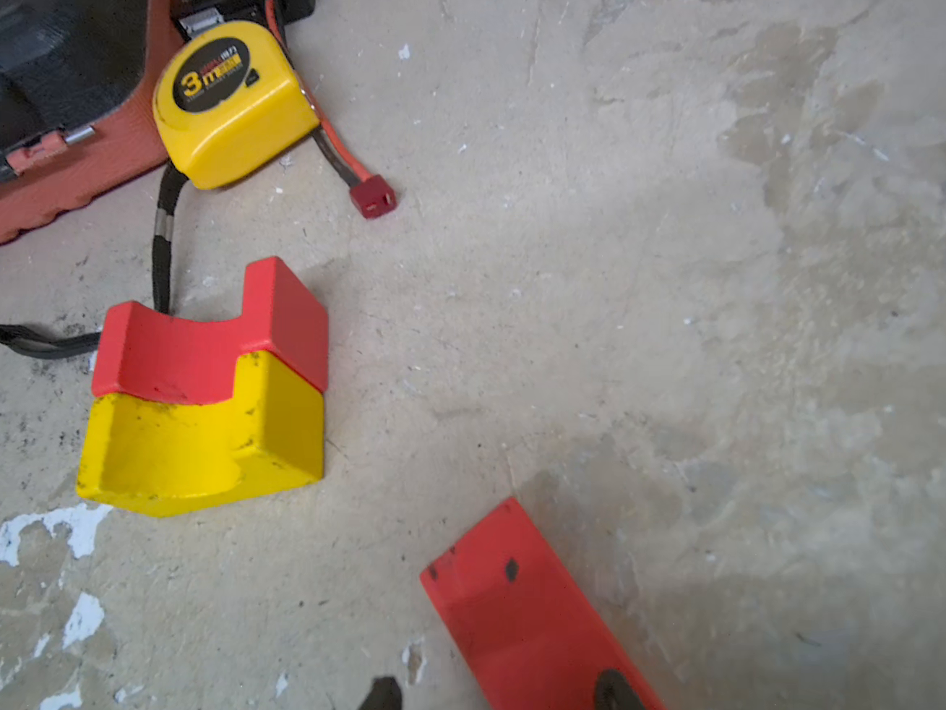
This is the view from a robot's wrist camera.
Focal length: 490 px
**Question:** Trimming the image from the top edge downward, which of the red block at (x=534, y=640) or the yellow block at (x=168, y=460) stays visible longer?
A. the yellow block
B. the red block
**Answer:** B. the red block

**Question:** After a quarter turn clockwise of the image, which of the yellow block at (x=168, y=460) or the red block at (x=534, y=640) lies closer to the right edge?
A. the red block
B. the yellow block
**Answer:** B. the yellow block

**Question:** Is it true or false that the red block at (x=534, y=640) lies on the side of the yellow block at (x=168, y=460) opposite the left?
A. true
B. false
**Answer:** A. true

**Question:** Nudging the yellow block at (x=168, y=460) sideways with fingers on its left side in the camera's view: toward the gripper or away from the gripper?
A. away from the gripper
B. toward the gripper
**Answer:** B. toward the gripper

